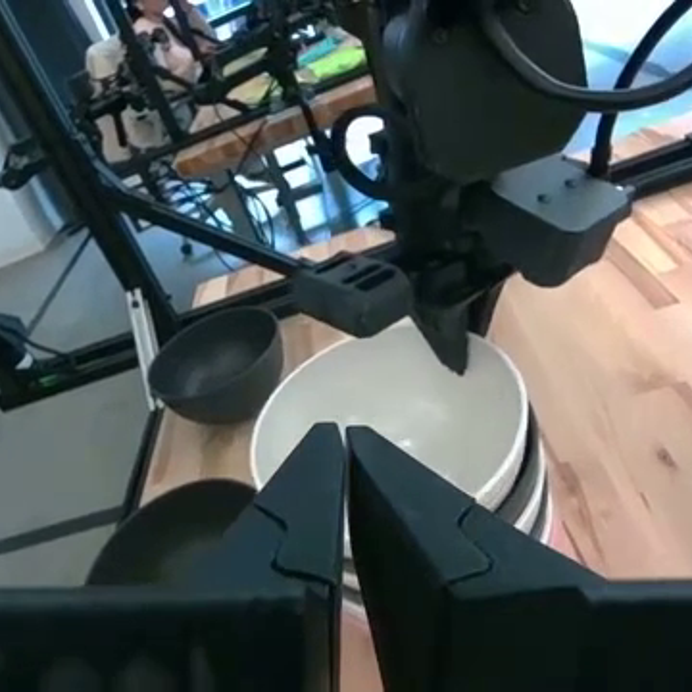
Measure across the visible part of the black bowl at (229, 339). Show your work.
Physical size ≈ 14.5 cm
Edges: (177, 412), (272, 317)
Size in the image = √((272 - 177)² + (412 - 317)²) = 134 px
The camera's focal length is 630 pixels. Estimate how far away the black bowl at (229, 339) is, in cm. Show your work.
Depth = focal length × physical size / size in the image = 630 × 14.5 / 134 = 68.2 cm
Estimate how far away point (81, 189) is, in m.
0.72
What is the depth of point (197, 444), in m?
0.66
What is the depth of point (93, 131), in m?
2.03
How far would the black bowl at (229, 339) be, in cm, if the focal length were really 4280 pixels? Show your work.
Depth = focal length × physical size / size in the image = 4280 × 14.5 / 134 = 463.1 cm
